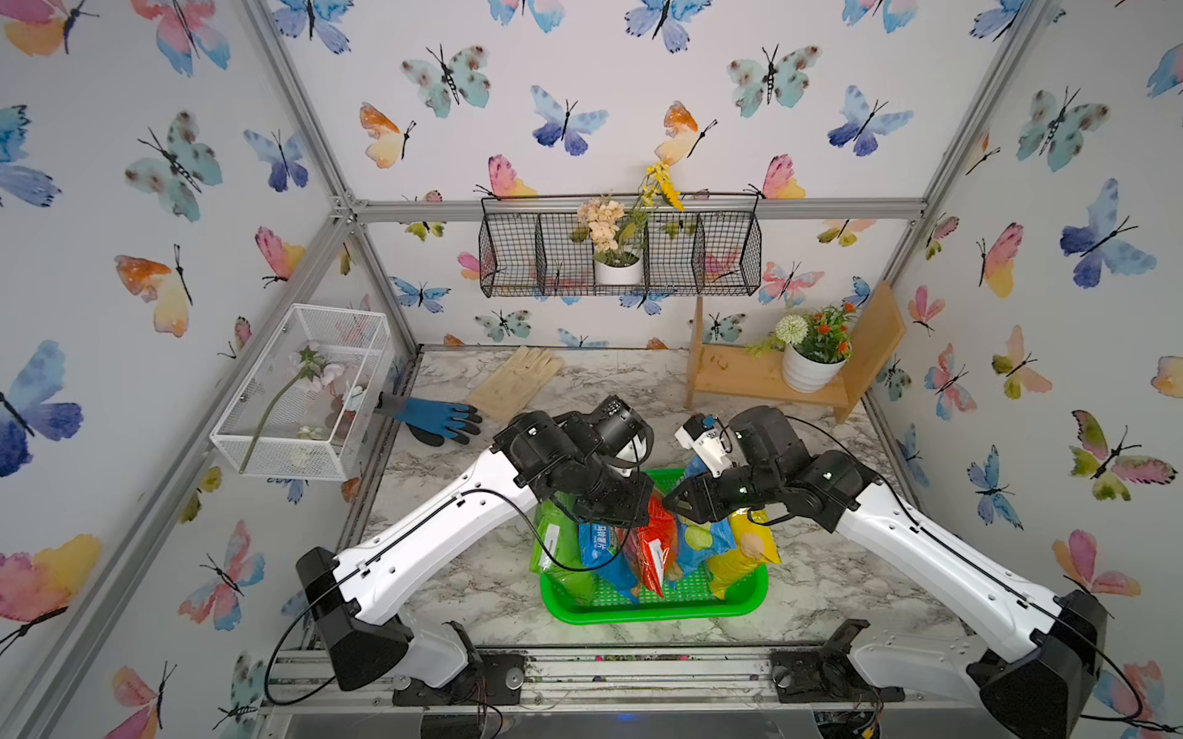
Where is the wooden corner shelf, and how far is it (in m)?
(714, 367), 1.094 m
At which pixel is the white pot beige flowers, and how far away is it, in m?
(618, 255), 0.914 m
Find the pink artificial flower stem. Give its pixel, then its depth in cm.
(307, 367), 75.4 cm
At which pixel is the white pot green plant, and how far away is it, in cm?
(816, 346), 97.8 cm
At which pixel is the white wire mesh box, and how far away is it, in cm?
(303, 409), 74.0 cm
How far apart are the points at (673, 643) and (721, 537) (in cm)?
23.4
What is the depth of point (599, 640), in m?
0.792
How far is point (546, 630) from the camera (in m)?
0.804
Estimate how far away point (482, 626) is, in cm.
81.5
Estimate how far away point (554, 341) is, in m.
1.251
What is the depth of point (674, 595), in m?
0.842
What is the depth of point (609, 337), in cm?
123.7
